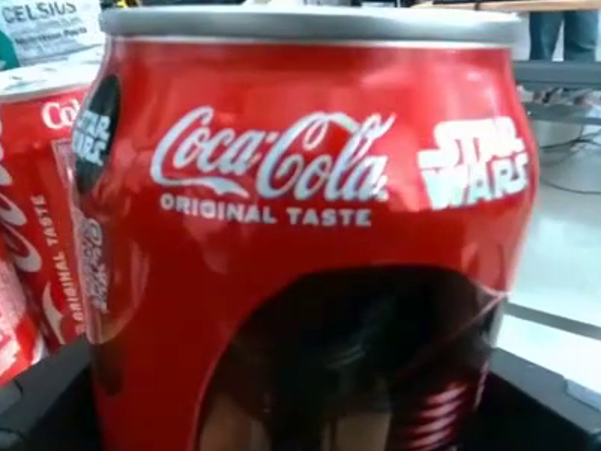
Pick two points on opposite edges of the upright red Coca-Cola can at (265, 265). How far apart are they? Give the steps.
Actual span ~ 5.8 cm
Edges: (98, 265), (516, 265)
Apparent span = 516 - 98 = 418 px
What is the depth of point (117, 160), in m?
0.064
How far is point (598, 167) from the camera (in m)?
2.425
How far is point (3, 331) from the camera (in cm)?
15.6
